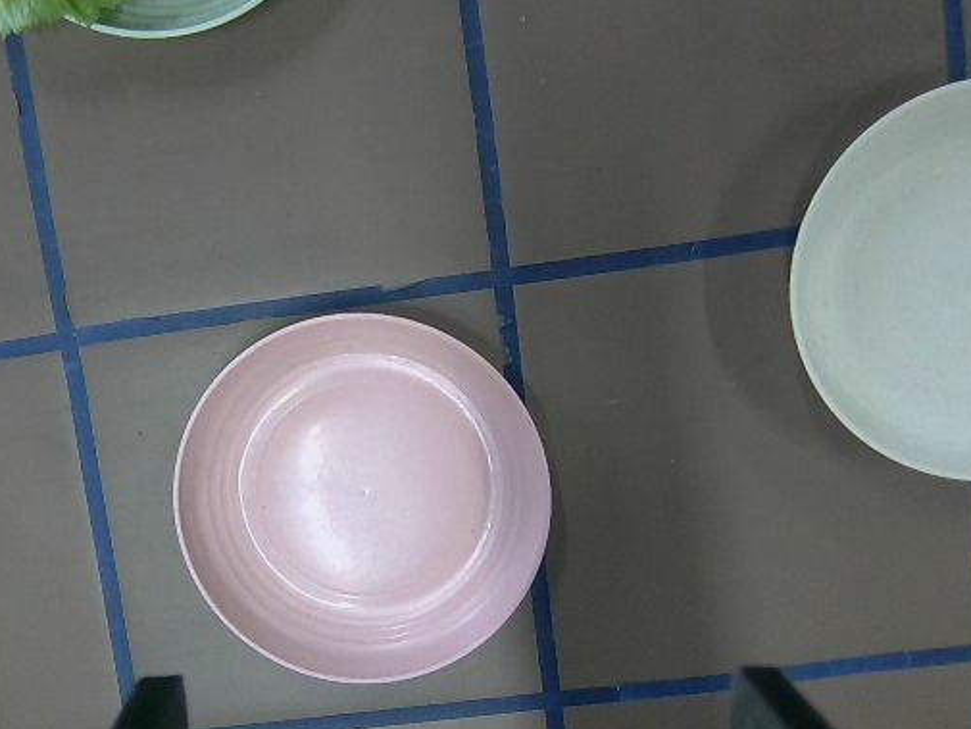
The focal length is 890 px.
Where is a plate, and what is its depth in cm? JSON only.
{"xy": [364, 477], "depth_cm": 49.8}
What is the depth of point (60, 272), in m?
0.493
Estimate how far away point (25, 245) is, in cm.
49.3
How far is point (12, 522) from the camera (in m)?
0.512
